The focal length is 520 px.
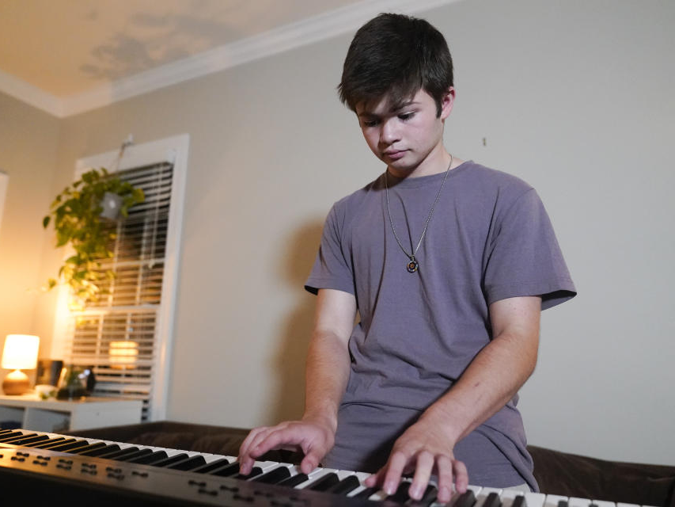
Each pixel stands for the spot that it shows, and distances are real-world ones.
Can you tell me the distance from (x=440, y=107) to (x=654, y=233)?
4.14ft

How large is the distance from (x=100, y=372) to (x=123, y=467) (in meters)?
2.93

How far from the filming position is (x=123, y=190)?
3.36 m

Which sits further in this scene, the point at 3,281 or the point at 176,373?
the point at 3,281

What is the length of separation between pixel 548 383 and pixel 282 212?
1.57m

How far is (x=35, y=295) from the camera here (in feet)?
12.5

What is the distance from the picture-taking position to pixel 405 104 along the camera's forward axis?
1114 mm

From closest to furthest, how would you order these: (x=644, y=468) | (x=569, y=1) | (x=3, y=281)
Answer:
1. (x=644, y=468)
2. (x=569, y=1)
3. (x=3, y=281)

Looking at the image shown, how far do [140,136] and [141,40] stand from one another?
642mm

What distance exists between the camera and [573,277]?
2.02m

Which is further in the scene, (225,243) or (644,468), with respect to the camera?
(225,243)

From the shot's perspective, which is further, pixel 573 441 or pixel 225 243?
pixel 225 243

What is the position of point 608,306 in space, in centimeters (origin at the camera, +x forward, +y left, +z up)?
(196, -104, -20)

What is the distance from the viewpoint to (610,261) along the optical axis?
1991 mm

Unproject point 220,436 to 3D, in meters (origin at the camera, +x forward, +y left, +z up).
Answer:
(2.50, 0.56, -0.88)

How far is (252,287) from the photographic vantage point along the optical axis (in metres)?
2.84

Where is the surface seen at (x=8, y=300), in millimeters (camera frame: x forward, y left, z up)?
(3639, 2286, -327)

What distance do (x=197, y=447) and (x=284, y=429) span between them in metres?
1.75

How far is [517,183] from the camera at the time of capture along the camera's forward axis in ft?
3.76

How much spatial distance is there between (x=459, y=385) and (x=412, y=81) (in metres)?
0.62

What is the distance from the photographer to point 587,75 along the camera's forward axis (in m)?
2.18

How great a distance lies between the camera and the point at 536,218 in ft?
3.50

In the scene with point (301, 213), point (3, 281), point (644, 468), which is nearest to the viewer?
point (644, 468)
